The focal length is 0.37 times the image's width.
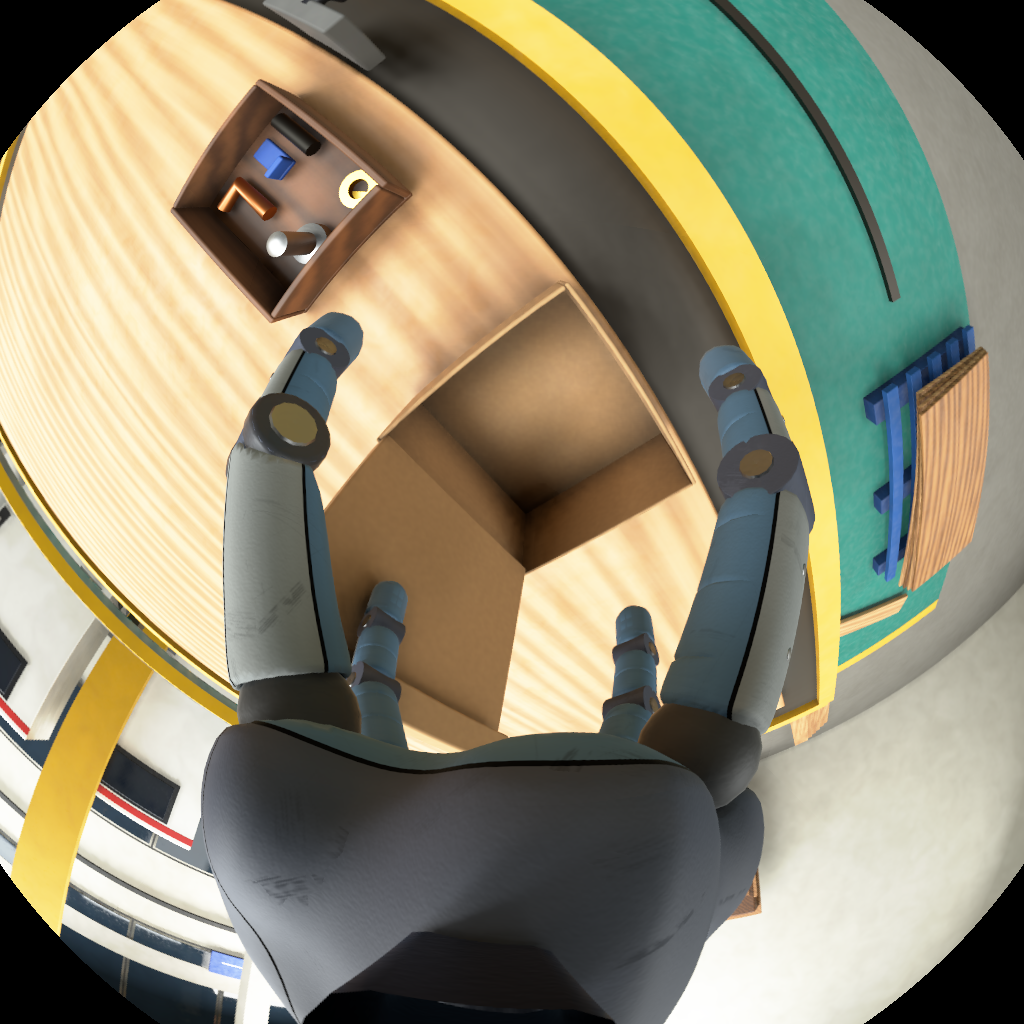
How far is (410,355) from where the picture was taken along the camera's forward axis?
11.47 inches

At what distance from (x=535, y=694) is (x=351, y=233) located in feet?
2.266

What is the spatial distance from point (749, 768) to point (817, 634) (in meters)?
0.736

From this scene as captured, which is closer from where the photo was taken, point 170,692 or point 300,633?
point 300,633

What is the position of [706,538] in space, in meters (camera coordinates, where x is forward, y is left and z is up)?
(0.382, -0.219, -0.030)

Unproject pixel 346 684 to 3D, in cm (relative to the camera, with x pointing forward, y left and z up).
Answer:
(4.7, 2.4, -2.5)

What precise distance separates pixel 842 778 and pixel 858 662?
2.465 meters

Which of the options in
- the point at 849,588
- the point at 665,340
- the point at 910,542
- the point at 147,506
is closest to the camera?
the point at 665,340

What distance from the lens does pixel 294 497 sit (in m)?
0.053

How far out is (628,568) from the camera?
1.364 feet

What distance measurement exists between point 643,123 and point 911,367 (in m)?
1.629

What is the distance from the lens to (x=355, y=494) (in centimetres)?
19.9

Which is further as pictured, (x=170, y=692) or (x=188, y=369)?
(x=170, y=692)

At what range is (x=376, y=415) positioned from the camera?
326 mm

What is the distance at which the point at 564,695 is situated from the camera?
2.013 feet

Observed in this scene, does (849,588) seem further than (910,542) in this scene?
Yes

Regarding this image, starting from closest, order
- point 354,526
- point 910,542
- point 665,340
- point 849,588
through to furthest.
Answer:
point 354,526 < point 665,340 < point 910,542 < point 849,588

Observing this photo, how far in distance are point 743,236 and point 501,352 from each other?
232 millimetres

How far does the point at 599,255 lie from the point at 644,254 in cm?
3.9

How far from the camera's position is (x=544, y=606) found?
0.465m

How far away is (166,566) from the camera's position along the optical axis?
0.529 meters

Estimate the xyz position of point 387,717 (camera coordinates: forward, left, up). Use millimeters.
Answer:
(101, 39, -65)

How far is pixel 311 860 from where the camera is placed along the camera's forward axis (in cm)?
2.2
